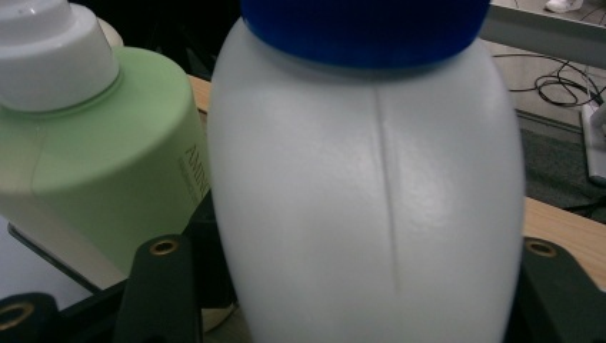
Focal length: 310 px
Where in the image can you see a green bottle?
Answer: <107, 156>
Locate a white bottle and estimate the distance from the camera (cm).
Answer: <365, 193>, 6.2 centimeters
